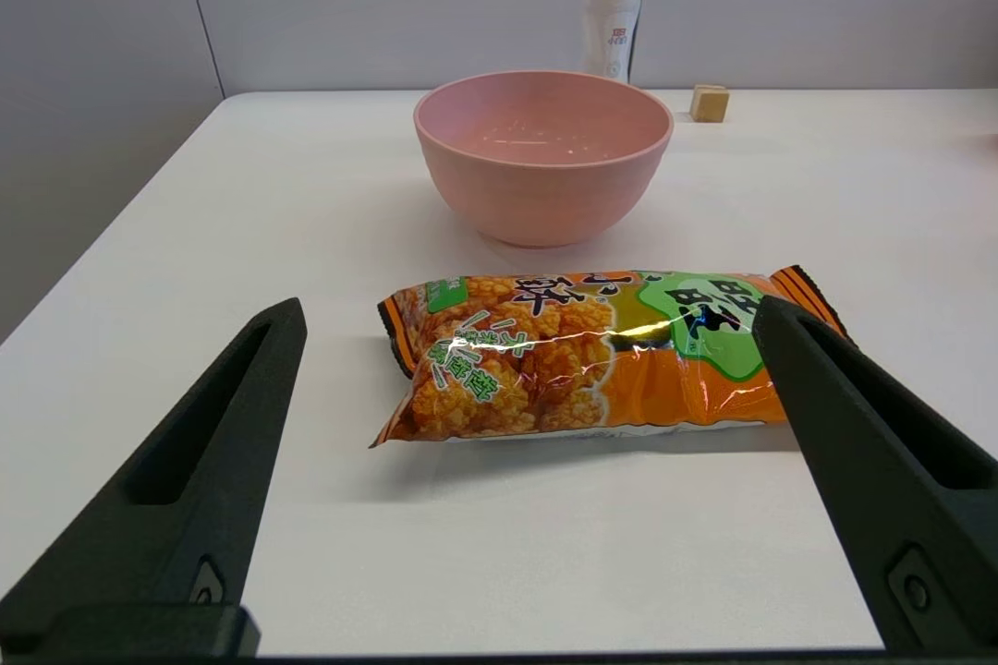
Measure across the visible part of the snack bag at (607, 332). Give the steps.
True span ≈ 7.3 cm
Opposite edges: (605, 272), (611, 434)
Apparent span = sqrt((611 - 605)^2 + (434 - 272)^2) = 162 px
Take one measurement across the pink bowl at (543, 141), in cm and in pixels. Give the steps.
True span ≈ 12.5 cm
Opposite edges: (425, 158), (660, 158)
Apparent span = 660 - 425 = 235 px
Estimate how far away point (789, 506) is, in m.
0.23
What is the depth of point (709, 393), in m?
0.24
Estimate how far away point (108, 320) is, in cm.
31.9
